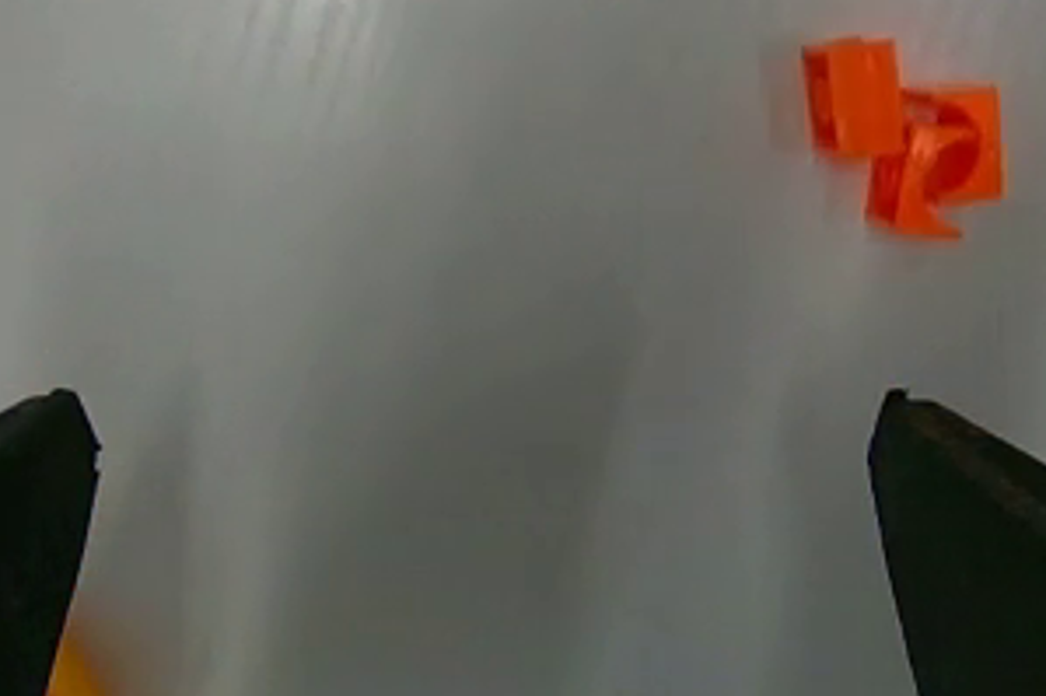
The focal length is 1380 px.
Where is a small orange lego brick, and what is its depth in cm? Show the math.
Location: (855, 99)
Edges: (848, 41), (862, 159)
Span in pixels = √((862 − 848)² + (159 − 41)²) = 119 px
True span ≈ 1.6 cm
Distance from the camera = focal length × true span / span in pixels = 1380 × 1.6 / 119 = 18.6 cm
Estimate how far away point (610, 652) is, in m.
0.216
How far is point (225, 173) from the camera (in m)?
0.199
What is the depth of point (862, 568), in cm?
21.6
